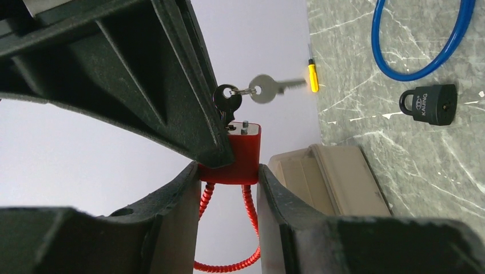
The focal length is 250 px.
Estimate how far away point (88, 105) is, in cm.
10.6
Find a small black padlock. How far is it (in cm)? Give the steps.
Position in the image: (435, 98)
Edge pixels: (399, 104), (456, 104)
Apparent size = 456 - 399 = 57 px
Actual size ≈ 8.4 cm
Distance = focal length * actual size / apparent size = 250 * 8.4 / 57 = 36.8 cm
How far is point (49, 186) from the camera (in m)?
0.60
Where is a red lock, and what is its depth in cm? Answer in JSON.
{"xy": [238, 173], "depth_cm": 13.5}
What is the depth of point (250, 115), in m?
0.72
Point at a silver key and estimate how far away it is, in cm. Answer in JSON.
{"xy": [273, 88], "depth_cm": 14.8}
